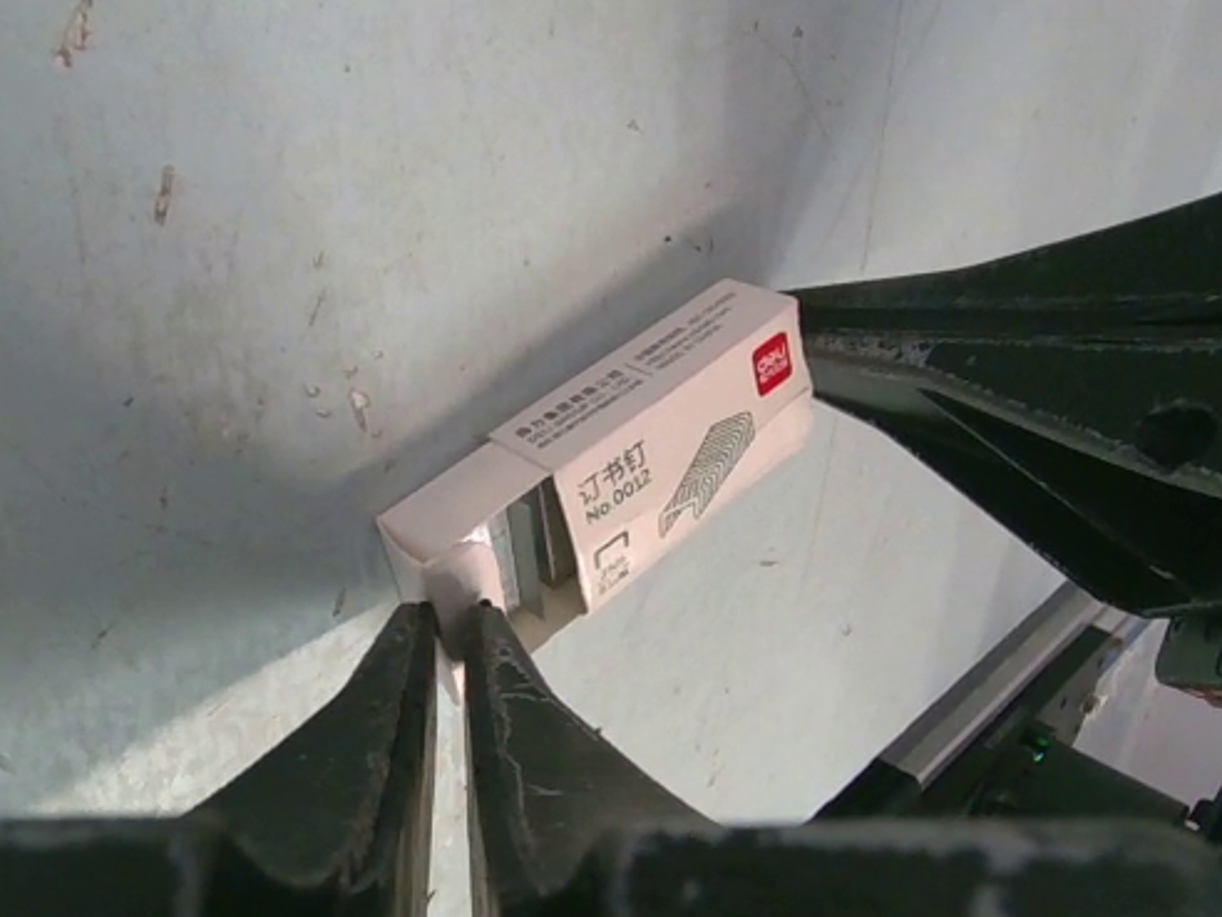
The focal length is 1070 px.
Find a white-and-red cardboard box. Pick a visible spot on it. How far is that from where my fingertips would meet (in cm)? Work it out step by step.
Where the fingertips would meet: at (446, 626), depth ≈ 14.9 cm
White-and-red cardboard box: at (674, 421), depth ≈ 15.8 cm
Forward = object depth - fingertip depth = 15.8 - 14.9 = 0.9 cm
Right of the fingertips ≈ 3.4 cm
Down from the fingertips ≈ -2.9 cm
Distance = √(forward² + right² + down²) = √(0.9² + 3.4² + (-2.9)²) = 4.6 cm
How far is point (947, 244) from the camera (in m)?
0.243
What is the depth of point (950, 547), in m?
0.319
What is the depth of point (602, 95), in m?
0.150
